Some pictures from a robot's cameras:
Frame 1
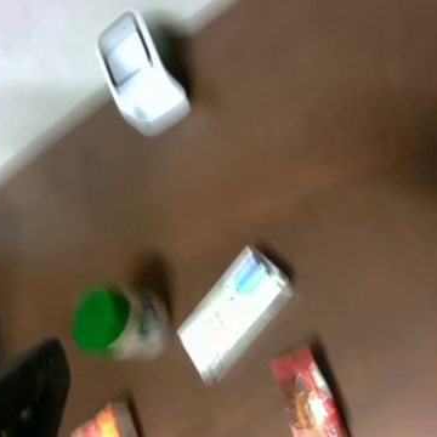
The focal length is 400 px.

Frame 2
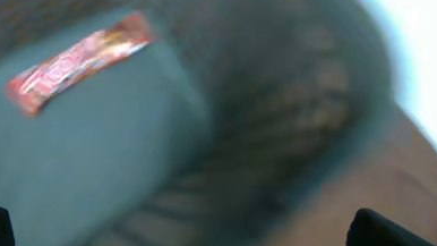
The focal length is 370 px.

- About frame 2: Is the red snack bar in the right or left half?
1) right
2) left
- 2
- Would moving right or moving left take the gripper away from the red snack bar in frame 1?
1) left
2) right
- 1
